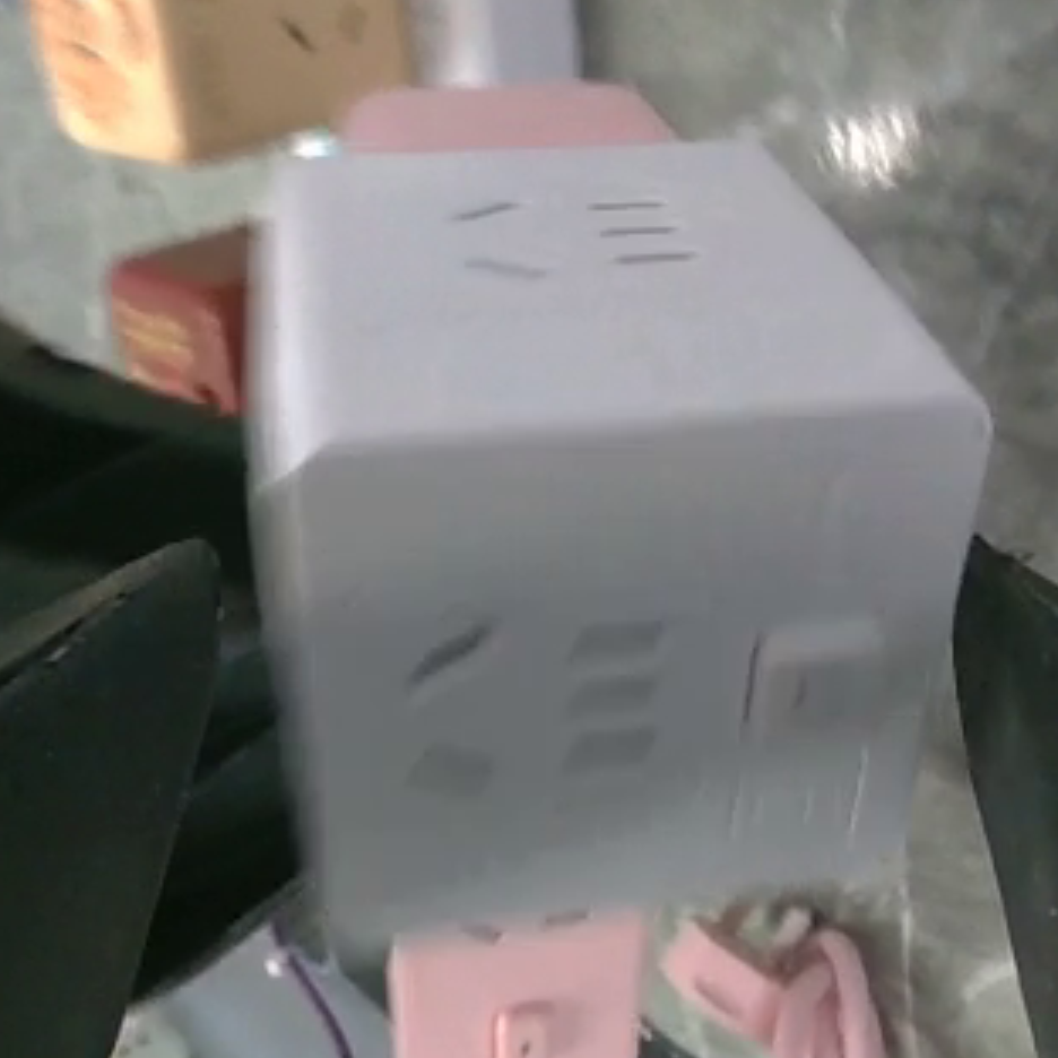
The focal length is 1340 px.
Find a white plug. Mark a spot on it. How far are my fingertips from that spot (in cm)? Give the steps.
Where the fingertips would meet: at (579, 576), depth ≈ 14.9 cm
White plug: at (618, 466), depth ≈ 10.9 cm
Forward = object depth − fingertip depth = 10.9 − 14.9 = -4.0 cm
Right of the fingertips ≈ 0.5 cm
Down from the fingertips ≈ -1.4 cm
Distance = √(forward² + right² + down²) = √((-4.0)² + 0.5² + (-1.4)²) = 4.3 cm
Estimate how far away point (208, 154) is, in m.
0.259
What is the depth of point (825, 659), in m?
0.128
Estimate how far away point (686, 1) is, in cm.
26.9
